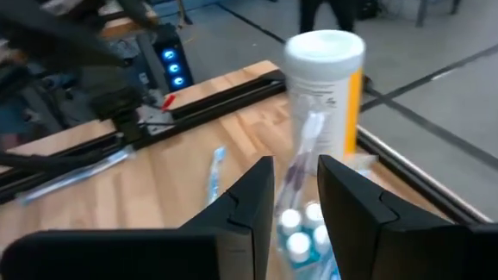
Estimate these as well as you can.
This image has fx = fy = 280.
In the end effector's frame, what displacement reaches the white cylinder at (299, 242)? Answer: Right by 0.6 inches / down by 6.2 inches / forward by 5.0 inches
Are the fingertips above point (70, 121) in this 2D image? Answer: No
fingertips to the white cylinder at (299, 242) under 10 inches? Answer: Yes
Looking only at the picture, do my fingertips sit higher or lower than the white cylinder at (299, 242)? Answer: Higher
